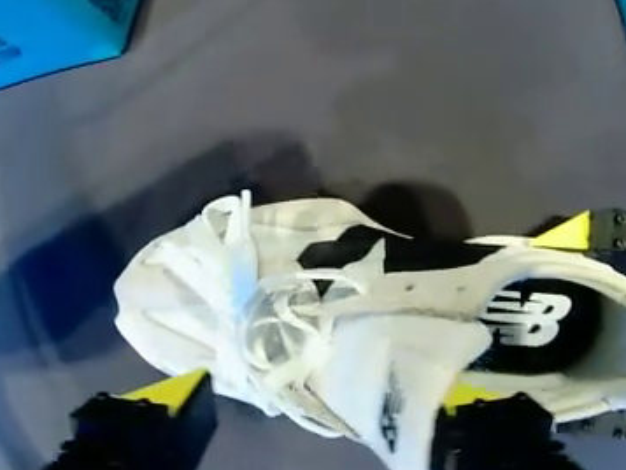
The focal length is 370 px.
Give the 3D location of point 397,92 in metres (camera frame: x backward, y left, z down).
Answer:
(-0.215, -0.052, -0.089)

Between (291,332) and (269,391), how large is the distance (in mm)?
28

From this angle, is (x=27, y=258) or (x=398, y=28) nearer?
(x=398, y=28)

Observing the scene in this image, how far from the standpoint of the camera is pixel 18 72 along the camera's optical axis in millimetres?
239

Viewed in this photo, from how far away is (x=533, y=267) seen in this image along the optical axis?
12.6 centimetres

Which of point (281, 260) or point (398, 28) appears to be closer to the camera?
point (281, 260)

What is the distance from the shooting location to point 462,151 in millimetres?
209

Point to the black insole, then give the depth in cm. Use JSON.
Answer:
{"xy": [544, 325], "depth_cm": 16.5}

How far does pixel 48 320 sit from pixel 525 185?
37.8 centimetres

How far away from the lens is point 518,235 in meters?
0.204

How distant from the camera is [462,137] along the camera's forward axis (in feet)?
0.687

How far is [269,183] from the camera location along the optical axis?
0.741 ft

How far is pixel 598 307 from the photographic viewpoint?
15.2 cm

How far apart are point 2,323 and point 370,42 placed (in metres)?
0.410

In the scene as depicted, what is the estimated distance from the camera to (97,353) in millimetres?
245

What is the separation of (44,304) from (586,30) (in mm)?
493

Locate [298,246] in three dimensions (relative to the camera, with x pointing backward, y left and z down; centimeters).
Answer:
(-16.4, 0.6, 0.5)

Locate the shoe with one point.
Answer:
(388, 328)

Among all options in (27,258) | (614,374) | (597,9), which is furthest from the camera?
(27,258)
